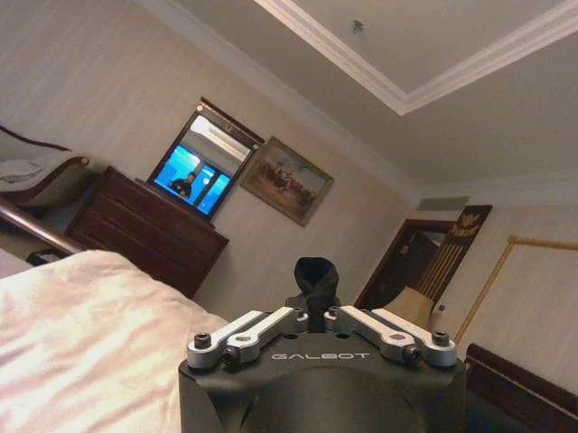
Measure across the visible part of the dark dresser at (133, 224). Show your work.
True span ≈ 110.2 cm
Opposite edges: (88, 199), (210, 268)
Span in the image = √((210 − 88)² + (268 − 199)²) = 140 px
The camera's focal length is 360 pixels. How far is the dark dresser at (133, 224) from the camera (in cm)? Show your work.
Depth = focal length × true span / span in the image = 360 × 110.2 / 140 = 283.4 cm
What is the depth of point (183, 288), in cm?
299.1
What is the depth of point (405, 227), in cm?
388.4
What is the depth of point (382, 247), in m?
3.94
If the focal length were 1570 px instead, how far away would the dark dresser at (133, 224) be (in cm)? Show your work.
Depth = focal length × true span / span in the image = 1570 × 110.2 / 140 = 1235.8 cm
